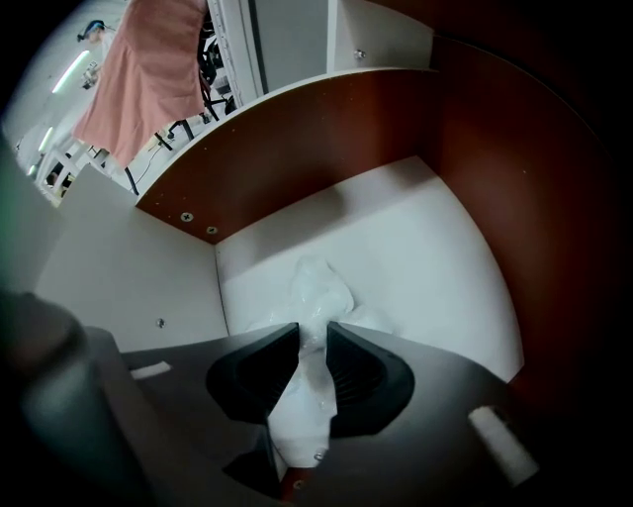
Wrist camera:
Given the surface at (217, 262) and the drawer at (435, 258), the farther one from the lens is the surface at (217, 262).
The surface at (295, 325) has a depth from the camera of 10.5 centimetres.
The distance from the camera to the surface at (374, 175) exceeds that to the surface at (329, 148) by 3.1 centimetres.
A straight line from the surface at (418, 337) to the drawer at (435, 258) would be 6.5 centimetres long.
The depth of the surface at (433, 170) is 12.8 centimetres.
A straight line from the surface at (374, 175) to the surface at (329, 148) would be 5.9 centimetres long.
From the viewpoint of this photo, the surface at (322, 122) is 8.9 centimetres away.
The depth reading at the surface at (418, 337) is 9.2 centimetres.
